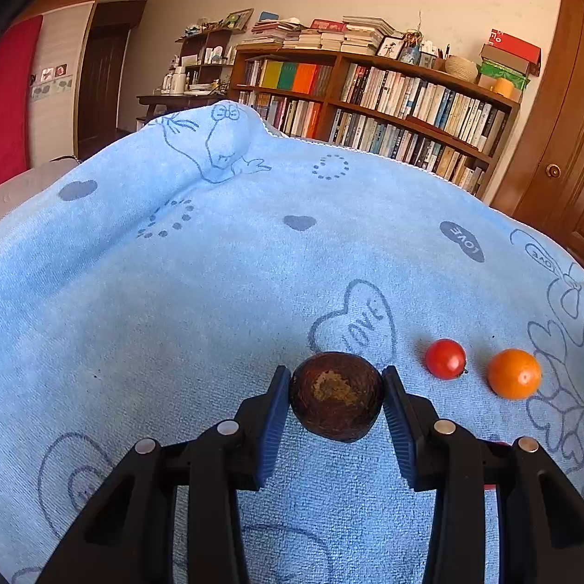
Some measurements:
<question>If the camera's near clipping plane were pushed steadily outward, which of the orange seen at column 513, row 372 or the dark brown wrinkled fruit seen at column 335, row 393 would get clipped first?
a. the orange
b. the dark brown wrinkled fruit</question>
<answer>b. the dark brown wrinkled fruit</answer>
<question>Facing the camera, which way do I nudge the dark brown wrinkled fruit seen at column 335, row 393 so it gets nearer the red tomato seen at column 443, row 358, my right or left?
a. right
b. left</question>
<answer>b. left</answer>
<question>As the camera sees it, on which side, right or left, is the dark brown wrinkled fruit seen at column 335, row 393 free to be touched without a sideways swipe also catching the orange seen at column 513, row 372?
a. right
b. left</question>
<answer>b. left</answer>
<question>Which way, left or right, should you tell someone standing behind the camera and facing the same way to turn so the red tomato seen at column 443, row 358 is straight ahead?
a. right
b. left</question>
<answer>a. right</answer>
